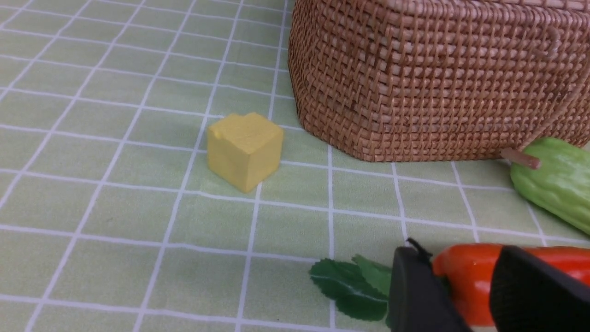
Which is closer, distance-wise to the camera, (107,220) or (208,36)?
(107,220)

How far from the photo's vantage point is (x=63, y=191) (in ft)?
0.806

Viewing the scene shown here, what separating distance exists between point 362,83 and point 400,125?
0.042 m

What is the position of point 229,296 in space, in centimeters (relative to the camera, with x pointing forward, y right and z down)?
(21.6, -3.5, 6.5)

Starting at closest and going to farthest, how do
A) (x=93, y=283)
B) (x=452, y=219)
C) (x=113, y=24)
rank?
1. (x=93, y=283)
2. (x=452, y=219)
3. (x=113, y=24)

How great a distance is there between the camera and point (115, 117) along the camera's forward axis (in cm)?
29.6

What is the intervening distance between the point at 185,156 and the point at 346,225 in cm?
11.7

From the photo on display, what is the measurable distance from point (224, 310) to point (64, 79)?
0.733 feet

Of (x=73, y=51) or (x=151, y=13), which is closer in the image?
(x=73, y=51)

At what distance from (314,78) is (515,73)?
0.427 feet

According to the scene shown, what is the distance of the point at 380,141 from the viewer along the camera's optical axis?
291 mm

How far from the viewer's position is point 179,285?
0.707ft

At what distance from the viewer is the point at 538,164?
264 mm

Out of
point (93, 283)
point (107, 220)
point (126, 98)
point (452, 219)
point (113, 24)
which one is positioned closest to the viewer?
point (93, 283)

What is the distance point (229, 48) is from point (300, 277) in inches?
9.41

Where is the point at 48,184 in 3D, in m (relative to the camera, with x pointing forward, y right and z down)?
(0.247, -0.146, 0.008)

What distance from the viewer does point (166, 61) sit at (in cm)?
35.4

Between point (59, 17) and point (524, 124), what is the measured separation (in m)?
0.398

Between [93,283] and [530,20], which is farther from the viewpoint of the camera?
[530,20]

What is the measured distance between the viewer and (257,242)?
9.51 inches

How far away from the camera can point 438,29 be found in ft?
0.786

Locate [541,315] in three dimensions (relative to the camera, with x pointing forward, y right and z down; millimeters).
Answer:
(91, 53, 31)

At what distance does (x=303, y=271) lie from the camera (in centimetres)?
23.3
